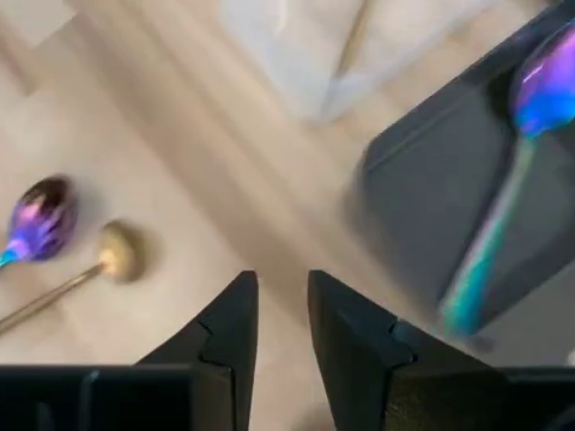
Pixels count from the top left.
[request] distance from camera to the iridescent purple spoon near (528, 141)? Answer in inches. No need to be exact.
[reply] 10 in
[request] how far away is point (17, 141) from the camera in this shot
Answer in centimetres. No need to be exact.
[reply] 25 cm
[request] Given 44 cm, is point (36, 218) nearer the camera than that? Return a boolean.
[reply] True
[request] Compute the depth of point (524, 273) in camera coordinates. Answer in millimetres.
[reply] 254 mm
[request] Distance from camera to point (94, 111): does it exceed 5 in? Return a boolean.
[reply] True
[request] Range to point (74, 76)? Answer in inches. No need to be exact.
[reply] 10 in
